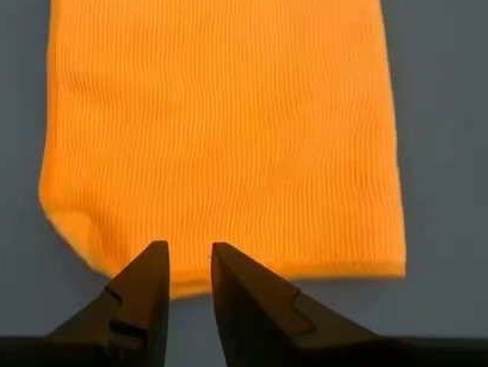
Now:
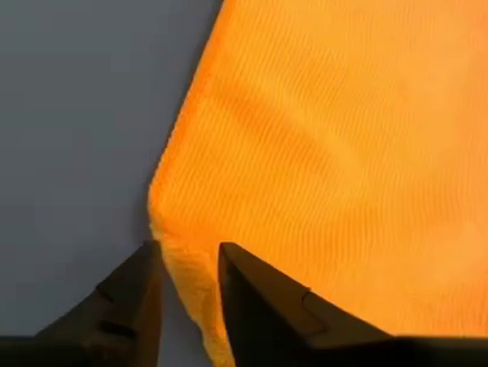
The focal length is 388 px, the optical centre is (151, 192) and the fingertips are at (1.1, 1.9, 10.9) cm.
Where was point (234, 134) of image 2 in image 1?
[94, 114]
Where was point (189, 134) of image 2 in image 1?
[61, 129]
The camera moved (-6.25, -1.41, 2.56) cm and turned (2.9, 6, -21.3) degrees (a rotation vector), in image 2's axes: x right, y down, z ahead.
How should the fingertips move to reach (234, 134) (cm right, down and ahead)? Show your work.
In image 1: (94, 114)
Lens distortion: small
Corrected for the turn = (94, 114) rotated by (-2.9, -6, 21.3) degrees = (83, 110)
Parallax in x = 83 − 234 = -151 px
Pixels from centre = 83 − 151 = -68 px
Depth = (focal length × move right − pixels from centre × move ahead) / parallax = (388 × (-6.25) − (-68) × 2.56) / (-151) = (-2425 − (-174.08)) / (-151) = -2250.92 / (-151) = 14.9 cm
Right of the camera = (x − centre x) × depth / focal length = (234 − 151) × 14.9 / 388 = 3.2 cm
Down from the camera = (y − centre y) × depth / focal length = (134 − 192) × 14.9 / 388 = -2.2 cm
Offset = (right, down, depth) − fingertips = (3.2, -2.2, 14.9) − (1.1, 1.9, 10.9) = (2.1, -4.1, 4.0) cm
Would closing now pinch that exact spot? no
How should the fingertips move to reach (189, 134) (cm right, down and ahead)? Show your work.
In image 1: (61, 129)
Lens distortion: small
Corrected for the turn = (61, 129) rotated by (-2.9, -6, 21.3) degrees = (45, 111)
Parallax in x = 45 − 189 = -144 px
Pixels from centre = 45 − 151 = -106 px
Depth = (focal length × move right − pixels from centre × move ahead) / parallax = (388 × (-6.25) − (-106) × 2.56) / (-144) = (-2425 − (-271.36)) / (-144) = -2153.64 / (-144) = 15.0 cm
Right of the camera = (x − centre x) × depth / focal length = (189 − 151) × 15.0 / 388 = 1.5 cm
Down from the camera = (y − centre y) × depth / focal length = (134 − 192) × 15.0 / 388 = -2.2 cm
Offset = (right, down, depth) − fingertips = (1.5, -2.2, 15.0) − (1.1, 1.9, 10.9) = (0.4, -4.1, 4.1) cm
Would closing now pinch that exact spot? no
